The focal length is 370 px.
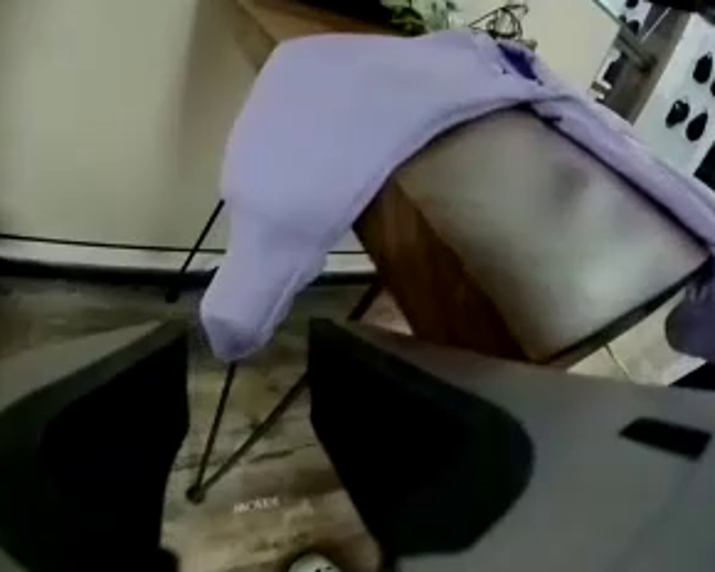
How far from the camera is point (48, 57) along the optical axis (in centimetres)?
35.4

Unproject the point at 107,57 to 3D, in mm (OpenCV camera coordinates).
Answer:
(-375, -331, 402)

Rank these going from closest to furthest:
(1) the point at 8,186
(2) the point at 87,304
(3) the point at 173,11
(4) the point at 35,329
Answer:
1. (3) the point at 173,11
2. (1) the point at 8,186
3. (4) the point at 35,329
4. (2) the point at 87,304

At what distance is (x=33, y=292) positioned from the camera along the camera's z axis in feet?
2.160

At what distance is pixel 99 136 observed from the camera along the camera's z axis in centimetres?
50.0

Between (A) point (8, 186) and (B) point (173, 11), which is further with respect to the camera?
(A) point (8, 186)

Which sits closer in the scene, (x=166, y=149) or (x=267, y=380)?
(x=166, y=149)

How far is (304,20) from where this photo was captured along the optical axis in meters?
0.262

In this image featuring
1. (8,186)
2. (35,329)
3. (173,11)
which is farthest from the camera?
(35,329)

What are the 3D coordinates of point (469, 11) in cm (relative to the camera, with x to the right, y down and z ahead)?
(27.0, -53.1, 64.3)

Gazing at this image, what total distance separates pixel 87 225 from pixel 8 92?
326 mm

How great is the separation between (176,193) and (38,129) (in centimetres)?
29.8

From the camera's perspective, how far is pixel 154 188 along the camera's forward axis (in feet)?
2.084

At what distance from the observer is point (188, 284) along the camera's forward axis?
87.8cm

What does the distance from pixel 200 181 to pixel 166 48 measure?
11.24 inches

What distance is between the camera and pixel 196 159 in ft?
2.054

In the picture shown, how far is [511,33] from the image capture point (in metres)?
0.575

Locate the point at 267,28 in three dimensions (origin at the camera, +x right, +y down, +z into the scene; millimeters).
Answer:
(-53, -169, 201)

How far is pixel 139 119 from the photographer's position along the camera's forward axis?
511 mm

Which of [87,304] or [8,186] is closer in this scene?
[8,186]

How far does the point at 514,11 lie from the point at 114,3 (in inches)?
27.03

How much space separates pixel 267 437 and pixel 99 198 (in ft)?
1.968

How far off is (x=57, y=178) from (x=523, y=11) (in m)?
0.927
